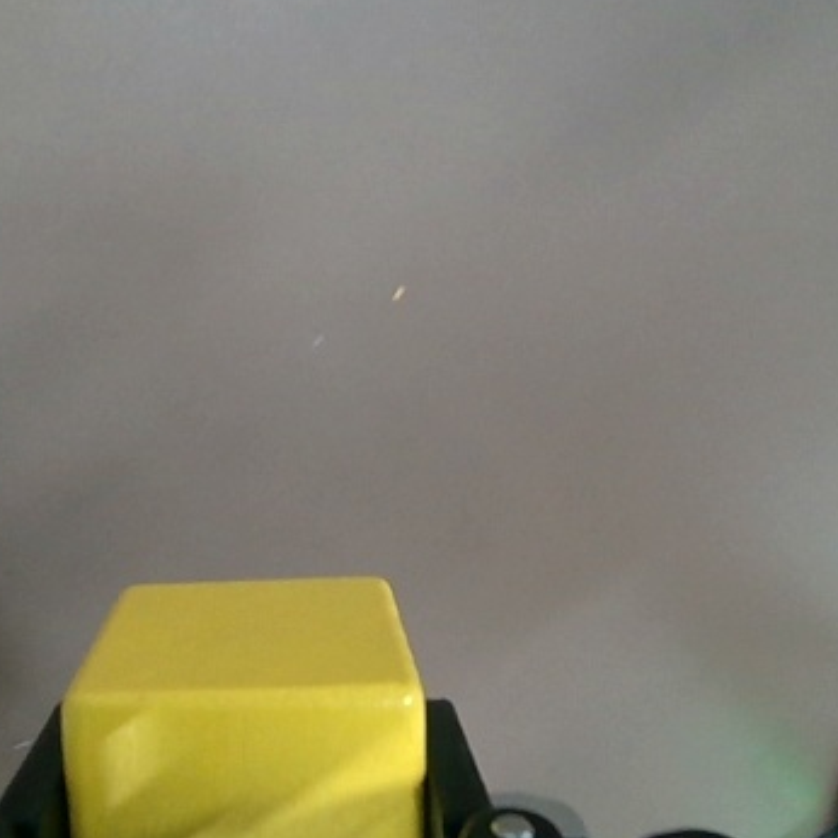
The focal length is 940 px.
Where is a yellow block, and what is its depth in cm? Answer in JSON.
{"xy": [245, 718], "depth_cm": 12.6}
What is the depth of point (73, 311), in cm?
43.4
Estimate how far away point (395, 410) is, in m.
0.479
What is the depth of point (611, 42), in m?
0.434
